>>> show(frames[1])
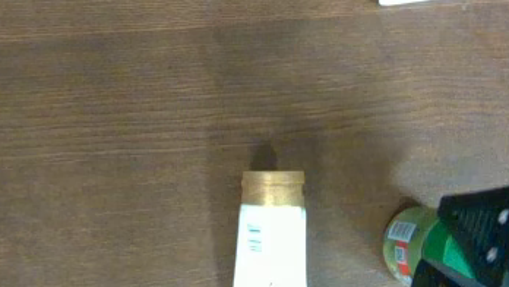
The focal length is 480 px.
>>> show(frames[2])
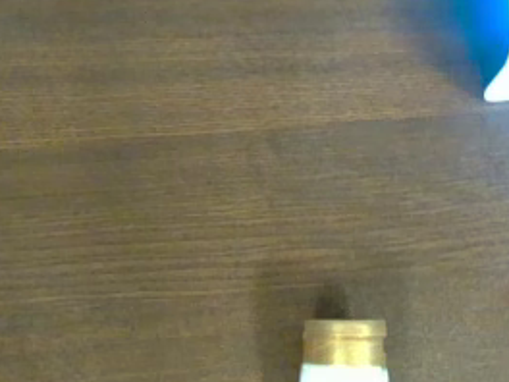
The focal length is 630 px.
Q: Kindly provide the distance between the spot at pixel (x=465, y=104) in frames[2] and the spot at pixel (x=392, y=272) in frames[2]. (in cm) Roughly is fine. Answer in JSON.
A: {"value_cm": 13}
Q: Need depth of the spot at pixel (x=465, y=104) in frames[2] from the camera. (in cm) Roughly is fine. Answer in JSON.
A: {"value_cm": 44}
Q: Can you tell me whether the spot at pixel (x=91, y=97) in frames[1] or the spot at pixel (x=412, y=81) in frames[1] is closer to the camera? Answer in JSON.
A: {"value": "spot at pixel (x=91, y=97) in frames[1]"}
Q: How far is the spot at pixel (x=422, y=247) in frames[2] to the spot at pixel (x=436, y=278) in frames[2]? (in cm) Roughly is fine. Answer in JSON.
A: {"value_cm": 2}
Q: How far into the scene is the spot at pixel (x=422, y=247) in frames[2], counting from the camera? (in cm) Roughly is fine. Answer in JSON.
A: {"value_cm": 41}
